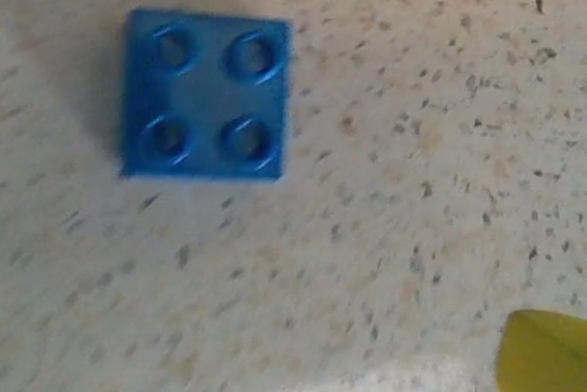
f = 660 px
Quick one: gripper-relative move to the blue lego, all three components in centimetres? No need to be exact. 0 centimetres left; 2 centimetres up; 5 centimetres forward
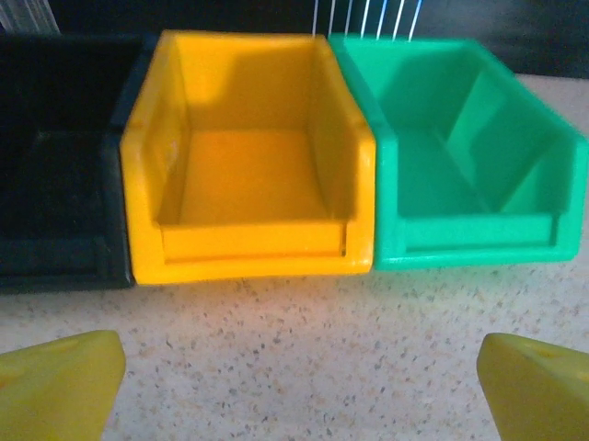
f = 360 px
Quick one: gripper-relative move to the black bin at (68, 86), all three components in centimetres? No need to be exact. 18 centimetres left; 4 centimetres up; 21 centimetres forward
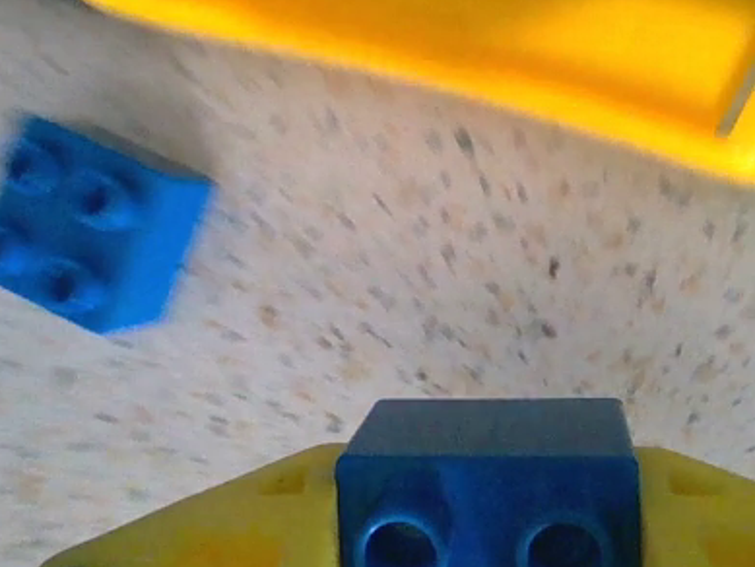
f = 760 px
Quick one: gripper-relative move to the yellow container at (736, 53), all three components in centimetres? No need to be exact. 3 centimetres right; 5 centimetres up; 3 centimetres forward
